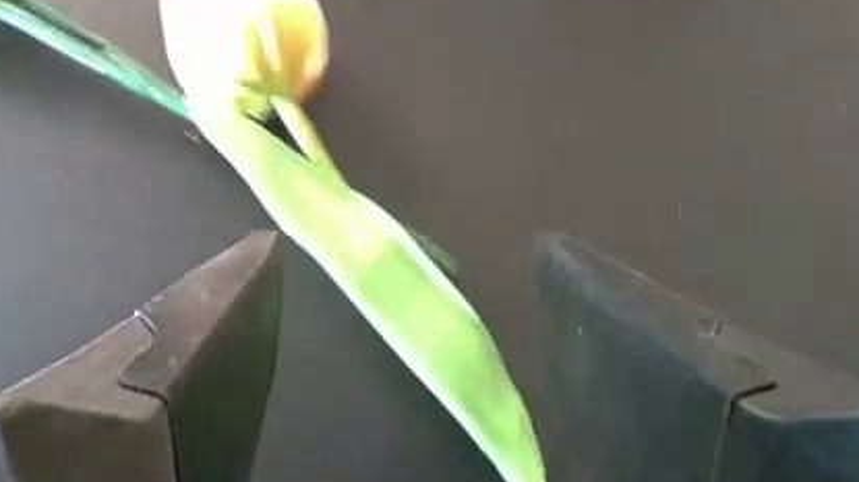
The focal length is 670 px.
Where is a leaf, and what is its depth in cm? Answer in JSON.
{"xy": [394, 282], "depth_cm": 12.6}
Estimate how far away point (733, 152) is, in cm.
16.0
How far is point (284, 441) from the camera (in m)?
0.133
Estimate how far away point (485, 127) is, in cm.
16.1
